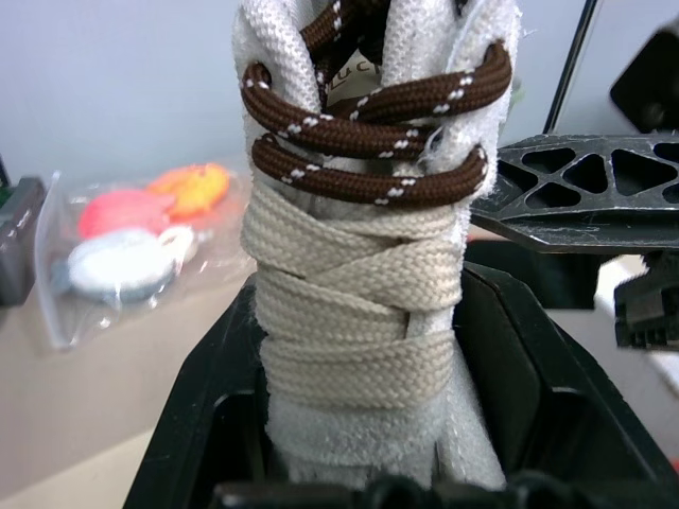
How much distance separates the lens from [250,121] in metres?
0.061

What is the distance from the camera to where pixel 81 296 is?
364mm

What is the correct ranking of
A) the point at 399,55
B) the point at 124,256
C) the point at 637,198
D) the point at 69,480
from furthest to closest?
the point at 124,256
the point at 69,480
the point at 637,198
the point at 399,55

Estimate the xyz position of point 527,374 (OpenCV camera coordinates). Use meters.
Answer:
(0.028, 0.017, 0.061)

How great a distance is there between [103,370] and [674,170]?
0.356 metres

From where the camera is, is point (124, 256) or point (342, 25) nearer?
point (342, 25)

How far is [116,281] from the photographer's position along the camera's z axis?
1.193ft

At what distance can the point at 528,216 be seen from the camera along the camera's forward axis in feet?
0.289

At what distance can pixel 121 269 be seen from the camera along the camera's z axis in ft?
1.205

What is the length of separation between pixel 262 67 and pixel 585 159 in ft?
0.244

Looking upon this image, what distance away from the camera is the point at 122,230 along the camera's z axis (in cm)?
40.3

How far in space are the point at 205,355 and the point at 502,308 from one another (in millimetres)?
49

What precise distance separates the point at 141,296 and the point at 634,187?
377 mm

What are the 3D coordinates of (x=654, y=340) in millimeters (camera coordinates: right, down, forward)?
(84, 22, 110)

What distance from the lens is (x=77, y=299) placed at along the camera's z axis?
0.362 metres

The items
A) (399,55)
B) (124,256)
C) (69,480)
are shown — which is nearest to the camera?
(399,55)

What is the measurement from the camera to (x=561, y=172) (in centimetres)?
9.1

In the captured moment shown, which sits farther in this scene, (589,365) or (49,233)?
(49,233)

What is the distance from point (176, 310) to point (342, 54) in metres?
0.361

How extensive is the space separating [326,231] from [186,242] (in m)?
0.384

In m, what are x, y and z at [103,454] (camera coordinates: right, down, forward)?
(-0.148, 0.125, 0.261)

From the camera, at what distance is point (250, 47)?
0.060 metres

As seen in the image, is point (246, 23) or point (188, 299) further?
point (188, 299)
